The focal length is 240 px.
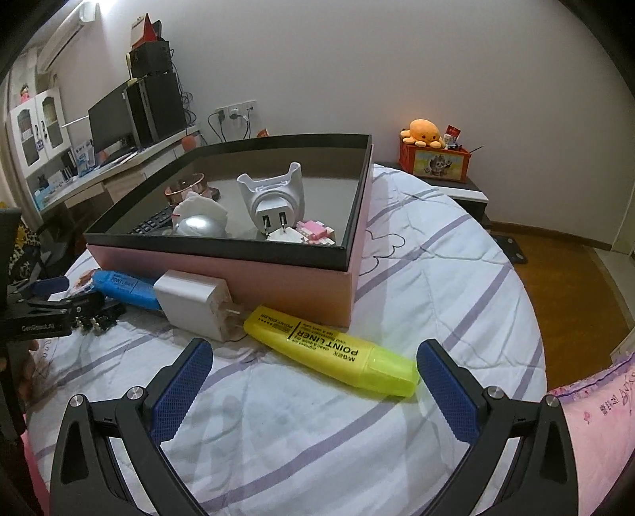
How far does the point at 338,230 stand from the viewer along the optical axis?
0.212 meters

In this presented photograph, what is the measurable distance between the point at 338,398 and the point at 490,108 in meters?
1.497

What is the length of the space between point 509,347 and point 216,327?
0.185m

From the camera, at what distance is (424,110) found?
937 millimetres

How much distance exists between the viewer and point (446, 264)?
0.564 feet

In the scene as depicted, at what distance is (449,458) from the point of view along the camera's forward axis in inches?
3.02

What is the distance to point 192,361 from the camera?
0.087 meters

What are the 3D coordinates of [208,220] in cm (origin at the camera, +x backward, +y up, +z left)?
(-17.4, 3.9, 8.1)

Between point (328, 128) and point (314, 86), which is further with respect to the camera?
point (328, 128)

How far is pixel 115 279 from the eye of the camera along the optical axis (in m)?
0.160

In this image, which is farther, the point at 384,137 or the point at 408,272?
the point at 384,137

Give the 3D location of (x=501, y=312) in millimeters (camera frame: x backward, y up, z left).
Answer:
(-131, -28, -132)

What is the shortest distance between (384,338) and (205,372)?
0.098 m

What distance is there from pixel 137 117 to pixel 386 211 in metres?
1.253

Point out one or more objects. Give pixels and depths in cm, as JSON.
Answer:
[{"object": "orange plush", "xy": [422, 132], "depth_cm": 86.5}, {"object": "pink box", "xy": [277, 278], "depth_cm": 12.9}, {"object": "white plug holder", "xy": [272, 198], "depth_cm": 17.7}, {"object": "white charger", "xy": [195, 303], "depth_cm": 12.9}, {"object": "yellow highlighter", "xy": [329, 349], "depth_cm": 12.0}]

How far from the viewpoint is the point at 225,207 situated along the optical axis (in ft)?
0.881

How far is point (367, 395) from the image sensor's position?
110mm

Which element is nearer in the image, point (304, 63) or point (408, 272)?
point (408, 272)
